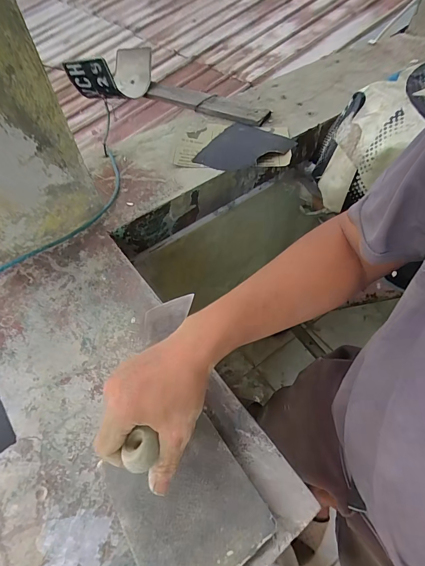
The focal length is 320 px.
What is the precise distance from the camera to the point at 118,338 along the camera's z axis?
39.4cm

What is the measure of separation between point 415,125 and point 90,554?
673 millimetres

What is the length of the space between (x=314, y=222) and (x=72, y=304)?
689 millimetres

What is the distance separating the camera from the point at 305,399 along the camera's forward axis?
58.7 cm

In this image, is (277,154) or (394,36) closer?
(277,154)

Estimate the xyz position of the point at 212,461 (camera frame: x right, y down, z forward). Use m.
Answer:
(0.000, 0.169, 0.300)

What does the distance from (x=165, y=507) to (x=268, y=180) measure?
59.2 centimetres

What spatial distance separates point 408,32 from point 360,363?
118.7 centimetres

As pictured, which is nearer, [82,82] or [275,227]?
[82,82]

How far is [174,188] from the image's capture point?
21.39 inches

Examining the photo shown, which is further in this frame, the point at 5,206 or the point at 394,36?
the point at 394,36

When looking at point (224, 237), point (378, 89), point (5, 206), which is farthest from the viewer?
point (224, 237)

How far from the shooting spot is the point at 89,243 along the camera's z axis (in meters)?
0.487

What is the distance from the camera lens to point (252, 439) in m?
0.321

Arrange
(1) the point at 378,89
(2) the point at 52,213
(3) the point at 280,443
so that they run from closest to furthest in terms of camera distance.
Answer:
(2) the point at 52,213
(1) the point at 378,89
(3) the point at 280,443

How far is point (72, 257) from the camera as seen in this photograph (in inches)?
18.55

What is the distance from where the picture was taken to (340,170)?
57.0 centimetres

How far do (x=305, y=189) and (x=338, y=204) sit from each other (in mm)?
93

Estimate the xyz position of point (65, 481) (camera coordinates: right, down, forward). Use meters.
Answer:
(-0.144, 0.194, 0.309)

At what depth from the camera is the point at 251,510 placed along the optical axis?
0.277 metres

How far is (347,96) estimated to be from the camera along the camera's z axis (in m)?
0.786

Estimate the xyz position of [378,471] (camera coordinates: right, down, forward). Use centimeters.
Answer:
(15.1, 17.2, 28.8)

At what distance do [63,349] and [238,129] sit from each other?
520 mm
